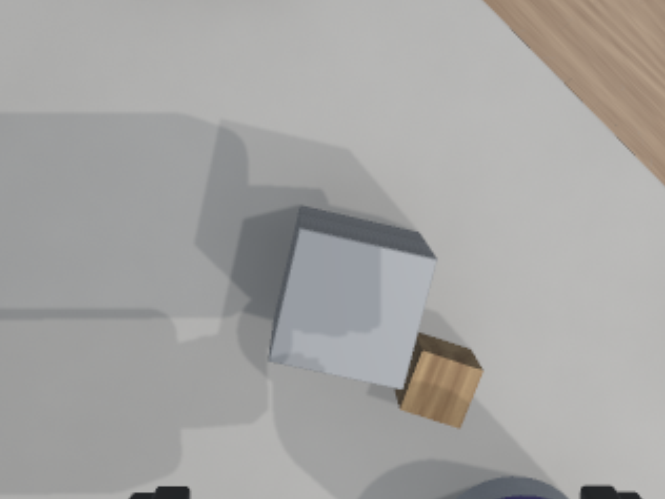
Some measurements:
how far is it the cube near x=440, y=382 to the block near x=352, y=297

Straight line: 5.3cm.

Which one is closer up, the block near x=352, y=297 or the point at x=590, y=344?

The block near x=352, y=297, it seems.

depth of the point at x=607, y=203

About 30.8cm.

